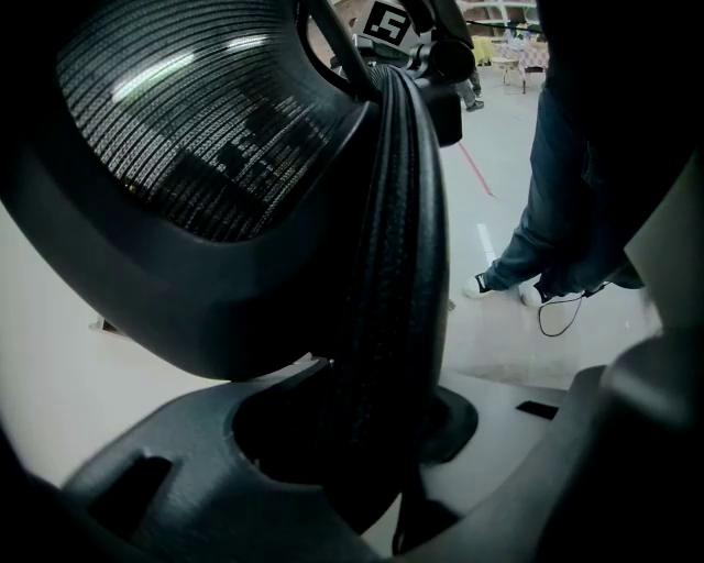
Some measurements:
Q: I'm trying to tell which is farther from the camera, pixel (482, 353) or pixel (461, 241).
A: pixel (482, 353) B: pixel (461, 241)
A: B
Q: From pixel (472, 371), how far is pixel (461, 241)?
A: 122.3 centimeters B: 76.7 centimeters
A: B
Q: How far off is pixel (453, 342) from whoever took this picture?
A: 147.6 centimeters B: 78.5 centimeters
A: B
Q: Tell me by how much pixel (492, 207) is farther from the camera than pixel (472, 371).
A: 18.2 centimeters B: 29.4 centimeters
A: A
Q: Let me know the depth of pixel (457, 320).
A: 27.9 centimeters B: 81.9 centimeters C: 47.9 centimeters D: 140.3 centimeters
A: B
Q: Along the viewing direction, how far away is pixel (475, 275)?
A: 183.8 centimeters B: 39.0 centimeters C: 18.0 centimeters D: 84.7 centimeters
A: D
